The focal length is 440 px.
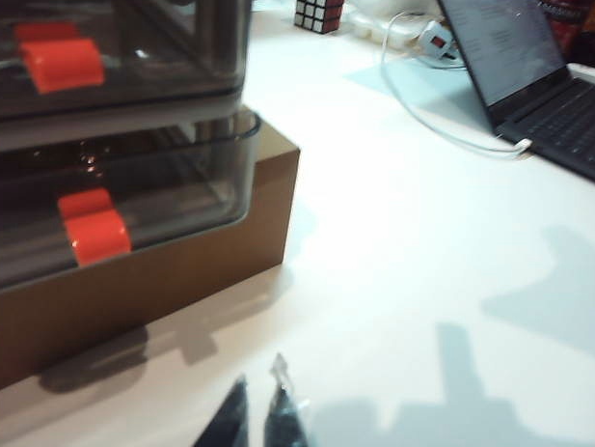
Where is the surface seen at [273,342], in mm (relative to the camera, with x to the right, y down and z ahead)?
(-14, 71, 260)

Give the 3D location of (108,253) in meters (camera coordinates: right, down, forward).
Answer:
(-0.062, 0.010, 0.145)

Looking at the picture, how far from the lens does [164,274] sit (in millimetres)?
246

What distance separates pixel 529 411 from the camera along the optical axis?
245 mm

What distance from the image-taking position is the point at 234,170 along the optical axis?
185 mm

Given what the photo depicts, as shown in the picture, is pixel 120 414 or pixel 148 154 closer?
pixel 148 154

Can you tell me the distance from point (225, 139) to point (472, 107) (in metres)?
0.506

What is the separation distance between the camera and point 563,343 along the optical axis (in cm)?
28.7

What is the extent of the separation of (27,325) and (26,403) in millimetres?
40

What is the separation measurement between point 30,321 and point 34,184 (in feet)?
0.324

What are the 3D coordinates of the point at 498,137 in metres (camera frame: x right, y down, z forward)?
(0.240, -0.103, 0.523)

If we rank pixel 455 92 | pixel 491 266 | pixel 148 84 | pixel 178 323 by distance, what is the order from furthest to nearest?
pixel 455 92 → pixel 491 266 → pixel 178 323 → pixel 148 84

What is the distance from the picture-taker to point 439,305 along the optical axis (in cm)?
29.9

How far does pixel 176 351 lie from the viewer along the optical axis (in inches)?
9.76

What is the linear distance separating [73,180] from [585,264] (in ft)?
1.231

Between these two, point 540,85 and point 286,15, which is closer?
point 540,85

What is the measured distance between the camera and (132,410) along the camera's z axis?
0.219 meters

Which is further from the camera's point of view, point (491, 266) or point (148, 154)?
point (491, 266)

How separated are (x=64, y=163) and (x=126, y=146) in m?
0.021

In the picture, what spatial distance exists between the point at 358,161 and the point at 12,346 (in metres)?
0.324

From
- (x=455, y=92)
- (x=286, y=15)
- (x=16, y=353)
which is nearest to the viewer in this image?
(x=16, y=353)

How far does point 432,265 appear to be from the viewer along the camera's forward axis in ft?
1.086

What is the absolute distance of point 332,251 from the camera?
329mm
